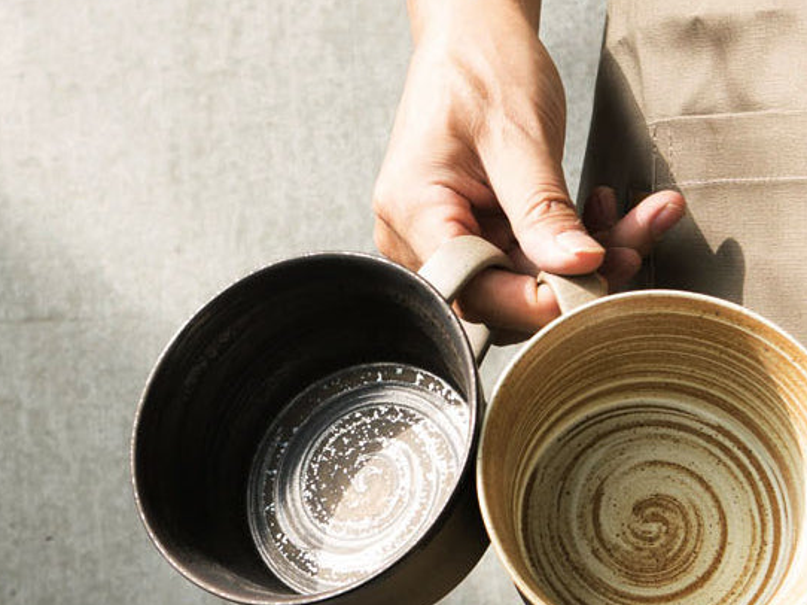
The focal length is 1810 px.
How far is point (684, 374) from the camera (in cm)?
43.7
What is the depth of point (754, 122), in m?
0.437
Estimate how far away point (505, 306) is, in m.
0.441
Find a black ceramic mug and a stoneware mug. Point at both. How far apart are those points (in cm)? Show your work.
Black ceramic mug: at (320, 438), depth ≈ 47.4 cm
Stoneware mug: at (669, 477), depth ≈ 44.8 cm
Offset across the image ≈ 8.9 cm
Depth offset = 47.4 - 44.8 = 2.6 cm
Distance = √(offset across the image² + depth offset²) = √(8.9² + 2.6²) = 9.3 cm
